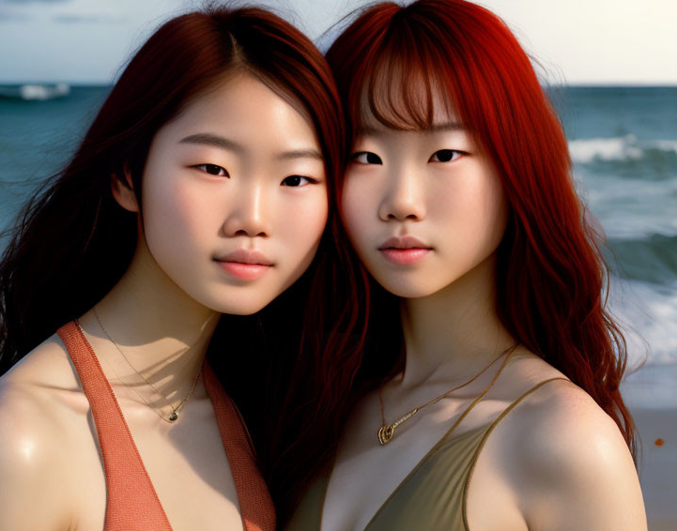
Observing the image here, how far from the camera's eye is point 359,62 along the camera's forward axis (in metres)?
2.46

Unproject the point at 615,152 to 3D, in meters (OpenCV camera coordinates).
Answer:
(5.24, -2.14, 18.44)

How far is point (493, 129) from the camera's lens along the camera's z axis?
2.40 meters

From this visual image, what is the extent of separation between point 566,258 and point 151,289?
43.1 inches

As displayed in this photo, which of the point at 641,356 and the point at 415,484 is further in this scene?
the point at 641,356

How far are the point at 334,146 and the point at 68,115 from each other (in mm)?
21310

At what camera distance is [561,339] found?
8.58 feet

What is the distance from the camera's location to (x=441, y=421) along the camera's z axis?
8.36 feet

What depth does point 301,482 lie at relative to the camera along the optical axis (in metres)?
2.71

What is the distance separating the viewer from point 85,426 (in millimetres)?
2365

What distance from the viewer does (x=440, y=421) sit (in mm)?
2549

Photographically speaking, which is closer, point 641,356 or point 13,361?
point 13,361

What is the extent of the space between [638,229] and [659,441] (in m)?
8.55

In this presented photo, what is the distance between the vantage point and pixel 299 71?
2.42 m

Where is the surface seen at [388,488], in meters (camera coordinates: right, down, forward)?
(0.13, 0.57, 2.50)

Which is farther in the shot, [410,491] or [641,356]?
[641,356]

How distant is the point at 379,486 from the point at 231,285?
25.6 inches

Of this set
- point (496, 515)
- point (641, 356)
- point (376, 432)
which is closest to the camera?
point (496, 515)

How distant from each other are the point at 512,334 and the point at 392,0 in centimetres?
97

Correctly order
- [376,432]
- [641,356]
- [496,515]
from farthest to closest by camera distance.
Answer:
[641,356], [376,432], [496,515]

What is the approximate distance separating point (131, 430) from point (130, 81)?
0.89 metres

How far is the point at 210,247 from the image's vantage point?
7.77 feet

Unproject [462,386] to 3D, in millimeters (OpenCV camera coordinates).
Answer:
(331, 325, 2612)
